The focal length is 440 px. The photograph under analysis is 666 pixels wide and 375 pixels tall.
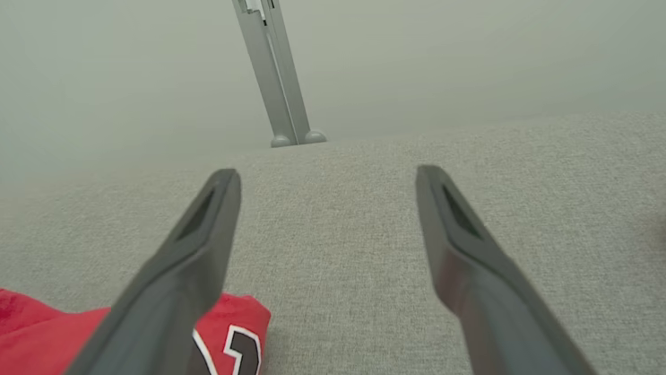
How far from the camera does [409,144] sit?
44.4cm

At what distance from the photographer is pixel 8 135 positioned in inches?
36.88

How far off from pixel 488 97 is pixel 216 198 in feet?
2.287

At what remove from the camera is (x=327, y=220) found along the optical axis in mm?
350

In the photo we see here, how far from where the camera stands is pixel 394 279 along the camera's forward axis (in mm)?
288

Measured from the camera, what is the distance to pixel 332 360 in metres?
0.250

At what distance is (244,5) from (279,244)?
0.510 m

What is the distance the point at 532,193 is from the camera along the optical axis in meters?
0.334

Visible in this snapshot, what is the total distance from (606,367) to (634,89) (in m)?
0.606

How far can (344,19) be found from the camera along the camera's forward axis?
68.7 centimetres

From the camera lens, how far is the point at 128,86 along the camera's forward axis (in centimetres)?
82.0

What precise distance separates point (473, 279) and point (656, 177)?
0.322 m

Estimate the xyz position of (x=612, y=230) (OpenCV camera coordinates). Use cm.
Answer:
(17.7, 2.6, 28.8)

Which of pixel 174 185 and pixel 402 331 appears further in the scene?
pixel 174 185

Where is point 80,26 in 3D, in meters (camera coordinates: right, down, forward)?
(-0.467, -0.297, 0.766)

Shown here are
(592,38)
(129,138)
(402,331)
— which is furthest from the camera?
(129,138)

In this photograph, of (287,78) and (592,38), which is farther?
(287,78)

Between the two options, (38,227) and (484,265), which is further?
(38,227)

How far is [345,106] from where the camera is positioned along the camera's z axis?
77.3 centimetres

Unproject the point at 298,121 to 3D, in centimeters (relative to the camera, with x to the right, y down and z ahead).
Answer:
(-6.4, -12.3, 81.2)

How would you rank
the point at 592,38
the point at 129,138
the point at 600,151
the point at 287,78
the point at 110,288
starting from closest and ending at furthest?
the point at 110,288 < the point at 600,151 < the point at 592,38 < the point at 287,78 < the point at 129,138

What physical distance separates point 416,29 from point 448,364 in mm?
560

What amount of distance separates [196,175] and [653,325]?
400 millimetres
